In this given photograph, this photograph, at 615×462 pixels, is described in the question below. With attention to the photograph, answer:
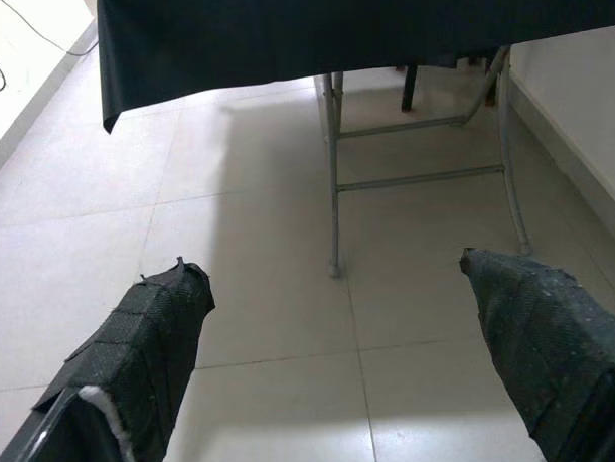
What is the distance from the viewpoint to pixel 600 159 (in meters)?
0.931

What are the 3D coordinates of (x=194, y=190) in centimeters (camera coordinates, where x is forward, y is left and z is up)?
(129.4, 35.2, 12.6)

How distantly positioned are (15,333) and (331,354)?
78.1cm

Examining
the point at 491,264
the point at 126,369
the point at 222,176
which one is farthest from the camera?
the point at 222,176

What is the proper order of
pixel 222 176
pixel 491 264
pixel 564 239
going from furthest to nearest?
1. pixel 222 176
2. pixel 564 239
3. pixel 491 264

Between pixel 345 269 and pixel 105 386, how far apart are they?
0.955 m

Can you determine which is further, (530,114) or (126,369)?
(530,114)

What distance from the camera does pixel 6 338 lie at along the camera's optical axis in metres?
1.008

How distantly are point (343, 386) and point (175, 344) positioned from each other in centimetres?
80.8

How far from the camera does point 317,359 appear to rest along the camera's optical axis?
86.8 cm

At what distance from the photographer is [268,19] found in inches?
16.31

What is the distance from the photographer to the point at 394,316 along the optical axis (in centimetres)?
90.4

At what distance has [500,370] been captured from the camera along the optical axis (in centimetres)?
9.3

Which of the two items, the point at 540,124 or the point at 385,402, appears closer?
the point at 385,402

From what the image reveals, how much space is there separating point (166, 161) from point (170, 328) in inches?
56.94

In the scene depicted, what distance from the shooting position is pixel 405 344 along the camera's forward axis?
86.2 cm

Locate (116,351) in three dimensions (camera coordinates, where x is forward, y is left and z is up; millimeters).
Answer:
(66, 30, -19)

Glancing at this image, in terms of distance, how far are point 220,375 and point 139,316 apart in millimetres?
864

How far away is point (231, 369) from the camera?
2.879 feet

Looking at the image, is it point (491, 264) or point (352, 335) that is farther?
point (352, 335)

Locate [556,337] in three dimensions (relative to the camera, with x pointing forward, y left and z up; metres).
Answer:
(0.070, -0.043, -0.018)

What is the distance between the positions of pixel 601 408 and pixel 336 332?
86.1 centimetres

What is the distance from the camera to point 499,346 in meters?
0.089
